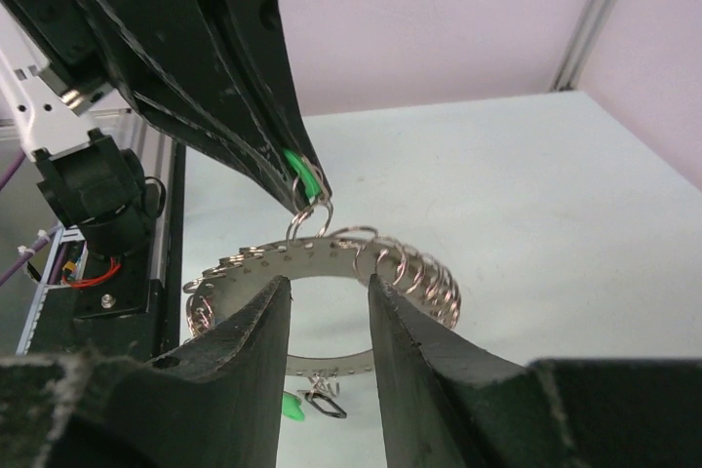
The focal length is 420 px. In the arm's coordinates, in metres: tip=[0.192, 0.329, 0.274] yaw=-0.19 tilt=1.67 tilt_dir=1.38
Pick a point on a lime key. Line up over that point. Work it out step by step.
Lime key: at (292, 406)
Where the gripper would land: below the image
Offset right in the image ≈ -0.028 m
Offset up in the image ≈ 0.062 m
Image right, in the arm's axes = (cos(yaw), sin(yaw)) = (cos(-0.19), sin(-0.19)) = (0.982, -0.189)
Image up, in the arm's axes = (-sin(yaw), cos(yaw)) = (0.189, 0.982)
Move = offset right × image right + offset up × image up = -0.028 × (0.982, -0.189) + 0.062 × (0.189, 0.982) = (-0.016, 0.066) m
Goal = tip + move = (0.192, 0.329) + (-0.016, 0.066) = (0.176, 0.395) m
Distance to move = √((-0.016)² + 0.066²) = 0.068 m
Lined up already (within 0.02 m)? 0.068 ≥ 0.02, so no
